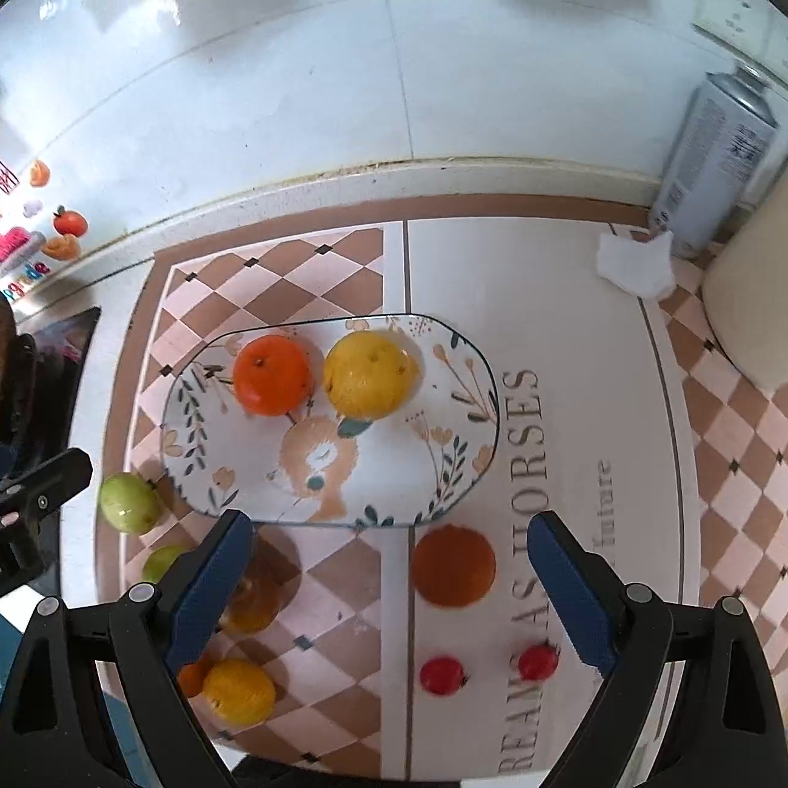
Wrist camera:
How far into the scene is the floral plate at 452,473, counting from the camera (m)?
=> Measured from the camera, the floral plate at 452,473 is 0.252 metres away.
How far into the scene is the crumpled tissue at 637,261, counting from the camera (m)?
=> Measured from the camera, the crumpled tissue at 637,261 is 0.282 metres away.
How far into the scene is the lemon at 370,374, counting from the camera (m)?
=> Measured from the camera, the lemon at 370,374 is 0.231 metres away.
